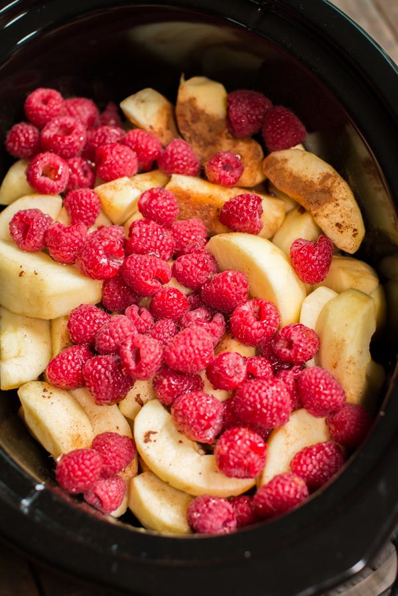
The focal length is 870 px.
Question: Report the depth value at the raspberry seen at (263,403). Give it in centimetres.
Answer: 35.0 centimetres

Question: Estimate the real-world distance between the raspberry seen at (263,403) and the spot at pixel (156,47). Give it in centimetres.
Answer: 19.3 centimetres

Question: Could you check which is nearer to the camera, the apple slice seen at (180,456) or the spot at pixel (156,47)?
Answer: The apple slice seen at (180,456)

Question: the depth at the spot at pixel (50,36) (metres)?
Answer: 0.406 metres

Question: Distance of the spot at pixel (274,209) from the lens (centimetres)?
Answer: 41.7 centimetres

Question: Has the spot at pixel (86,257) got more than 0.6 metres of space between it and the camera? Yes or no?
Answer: No

